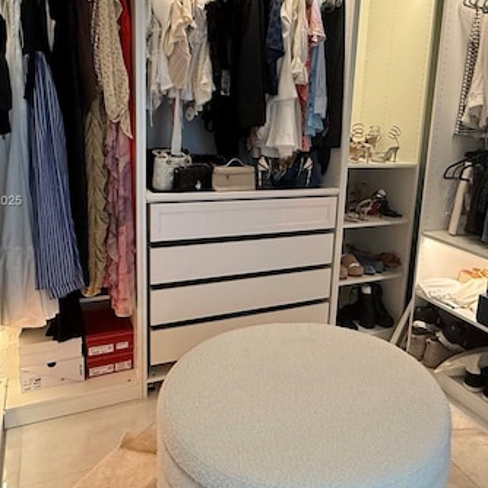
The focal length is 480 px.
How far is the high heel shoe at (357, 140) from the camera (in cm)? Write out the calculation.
Edge pixels: (357, 122), (357, 162)
Actual size across the view ≈ 21.9 cm
Apparent size = 162 − 122 = 40 px
Distance = focal length × actual size / apparent size = 480 × 21.9 / 40 = 262.8 cm
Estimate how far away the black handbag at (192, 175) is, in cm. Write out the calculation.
Edge pixels: (173, 177), (212, 177)
Actual size across the view ≈ 16.3 cm
Apparent size = 212 − 173 = 39 px
Distance = focal length × actual size / apparent size = 480 × 16.3 / 39 = 200.6 cm
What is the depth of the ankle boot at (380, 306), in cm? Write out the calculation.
Edge pixels: (377, 283), (385, 328)
Actual size across the view ≈ 25.6 cm
Apparent size = √((385 − 377)² + (328 − 283)²) = 46 px
Distance = focal length × actual size / apparent size = 480 × 25.6 / 46 = 267.1 cm
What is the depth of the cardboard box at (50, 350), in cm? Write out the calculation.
Edge pixels: (18, 348), (82, 344)
Actual size across the view ≈ 26.1 cm
Apparent size = √((82 − 18)² + (348 − 344)²) = 64 px
Distance = focal length × actual size / apparent size = 480 × 26.1 / 64 = 195.8 cm
